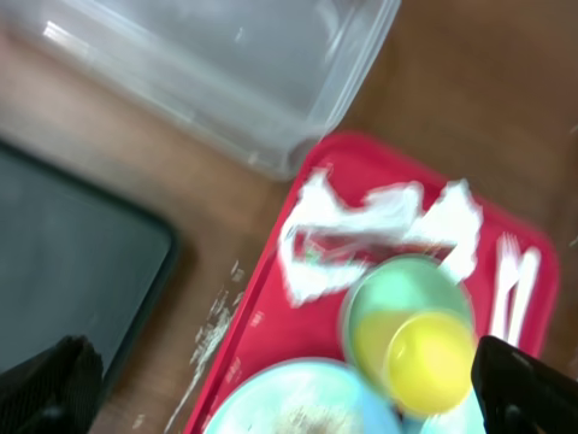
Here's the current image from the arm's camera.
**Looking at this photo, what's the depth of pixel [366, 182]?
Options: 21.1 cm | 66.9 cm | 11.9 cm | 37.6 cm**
37.6 cm

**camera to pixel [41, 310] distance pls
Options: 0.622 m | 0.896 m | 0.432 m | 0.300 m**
0.300 m

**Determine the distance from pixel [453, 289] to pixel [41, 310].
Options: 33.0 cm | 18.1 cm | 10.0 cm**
33.0 cm

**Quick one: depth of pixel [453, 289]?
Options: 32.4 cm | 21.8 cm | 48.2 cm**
32.4 cm

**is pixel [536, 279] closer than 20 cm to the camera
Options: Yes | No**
No

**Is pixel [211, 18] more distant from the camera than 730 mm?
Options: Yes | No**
No

